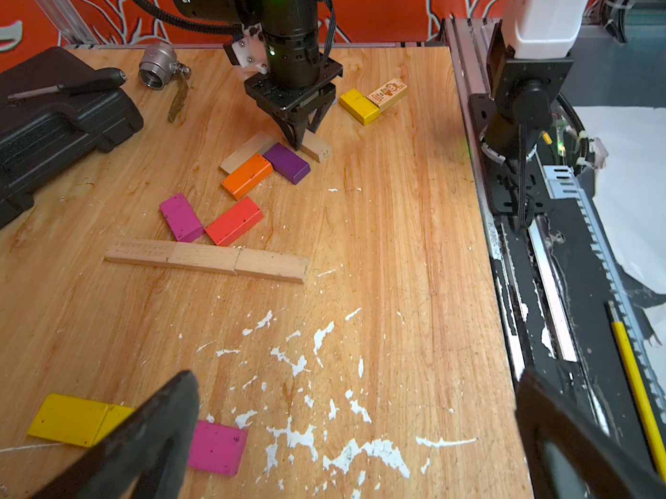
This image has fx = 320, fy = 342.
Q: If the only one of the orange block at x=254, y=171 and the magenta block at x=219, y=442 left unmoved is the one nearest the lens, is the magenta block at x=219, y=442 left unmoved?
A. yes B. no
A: A.
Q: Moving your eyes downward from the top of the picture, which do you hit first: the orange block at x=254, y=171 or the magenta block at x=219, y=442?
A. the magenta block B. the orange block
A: B.
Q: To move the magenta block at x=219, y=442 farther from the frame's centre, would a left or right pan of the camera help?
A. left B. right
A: B.
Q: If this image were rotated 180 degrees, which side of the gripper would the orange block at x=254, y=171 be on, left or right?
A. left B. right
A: B.
